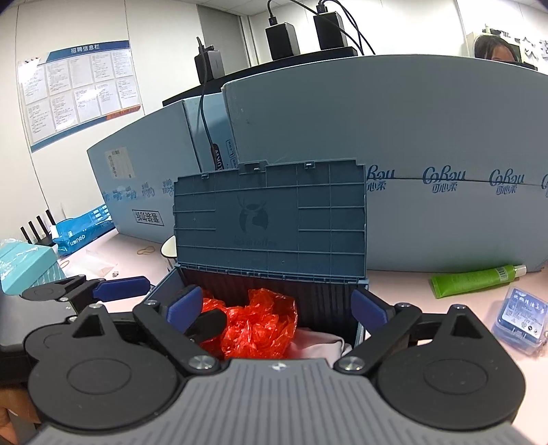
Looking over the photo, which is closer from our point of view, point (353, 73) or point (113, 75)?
point (353, 73)

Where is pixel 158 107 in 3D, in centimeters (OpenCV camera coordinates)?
(-122.2, -123.0, 221.3)

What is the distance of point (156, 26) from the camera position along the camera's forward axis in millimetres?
1896

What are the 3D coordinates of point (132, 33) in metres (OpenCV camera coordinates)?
(-1.451, -1.940, 1.678)

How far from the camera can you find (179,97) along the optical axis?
45.3 centimetres

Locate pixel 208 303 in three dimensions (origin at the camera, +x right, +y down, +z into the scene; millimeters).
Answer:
(-72, 79, 249)

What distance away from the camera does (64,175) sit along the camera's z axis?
1446 mm

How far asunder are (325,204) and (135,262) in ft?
1.55

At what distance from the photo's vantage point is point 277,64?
0.34m

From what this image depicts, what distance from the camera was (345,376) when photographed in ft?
0.17

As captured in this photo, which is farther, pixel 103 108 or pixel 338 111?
pixel 103 108

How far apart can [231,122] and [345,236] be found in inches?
8.49

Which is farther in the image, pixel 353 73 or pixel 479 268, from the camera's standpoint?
pixel 479 268

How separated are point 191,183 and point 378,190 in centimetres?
21.4

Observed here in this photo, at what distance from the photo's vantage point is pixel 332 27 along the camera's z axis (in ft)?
0.93

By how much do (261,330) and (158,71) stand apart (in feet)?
9.32

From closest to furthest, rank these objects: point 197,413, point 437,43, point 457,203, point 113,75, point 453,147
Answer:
point 197,413 → point 453,147 → point 457,203 → point 113,75 → point 437,43

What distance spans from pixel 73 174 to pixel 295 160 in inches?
82.25

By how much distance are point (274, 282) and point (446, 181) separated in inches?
8.75

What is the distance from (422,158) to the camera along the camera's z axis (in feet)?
0.80

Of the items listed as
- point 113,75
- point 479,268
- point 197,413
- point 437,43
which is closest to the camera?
point 197,413

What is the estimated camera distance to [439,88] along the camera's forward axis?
0.20m

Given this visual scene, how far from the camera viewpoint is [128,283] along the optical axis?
20.0 centimetres
